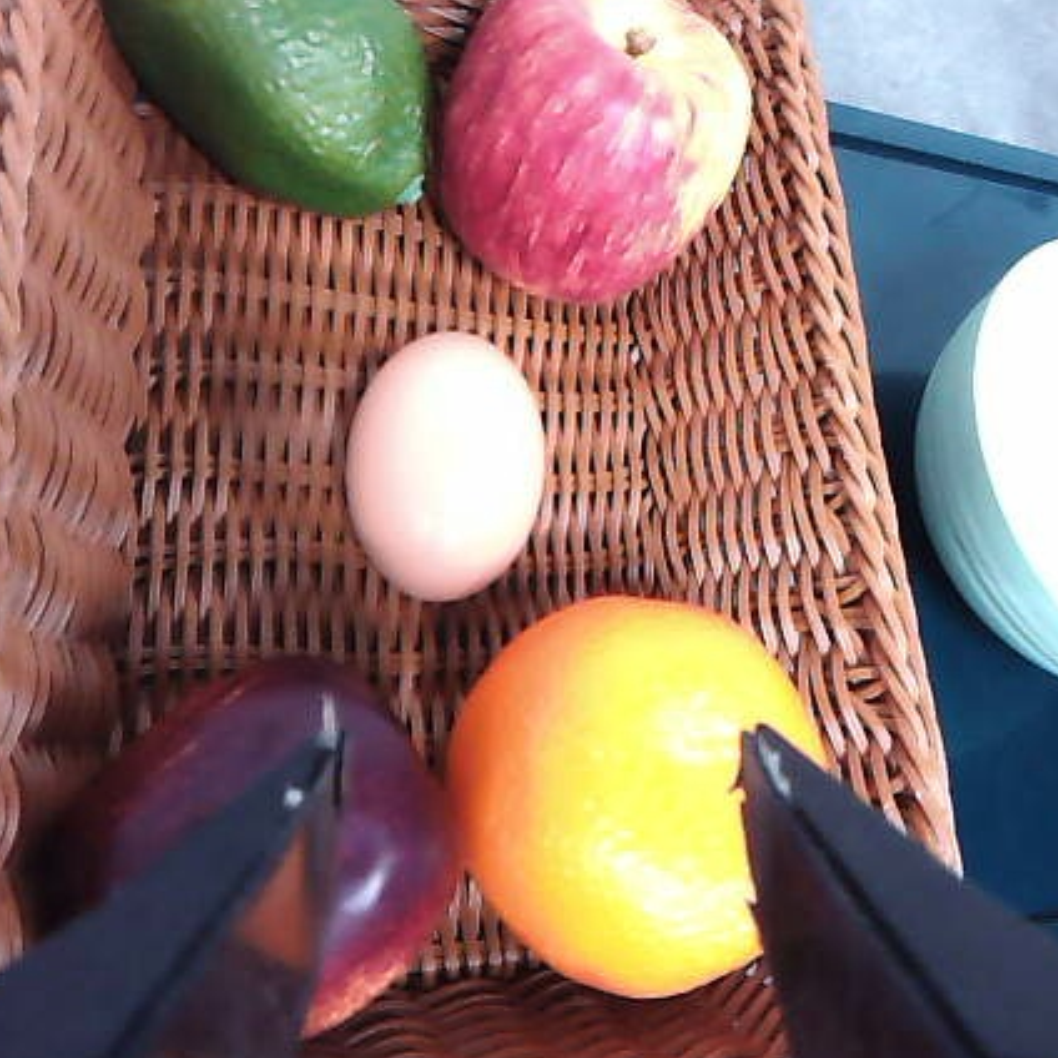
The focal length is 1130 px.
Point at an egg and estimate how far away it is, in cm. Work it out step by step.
Position in the image: (450, 440)
Endpoints: (446, 333), (446, 600)
Apparent span = 600 - 333 = 267 px
Real span ≈ 5.9 cm
Distance = focal length × real span / apparent span = 1130 × 5.9 / 267 = 25.0 cm
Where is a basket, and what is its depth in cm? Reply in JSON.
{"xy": [160, 340], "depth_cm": 26.1}
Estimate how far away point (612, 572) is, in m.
0.290
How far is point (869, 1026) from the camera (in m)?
0.088
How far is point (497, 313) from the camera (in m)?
0.299
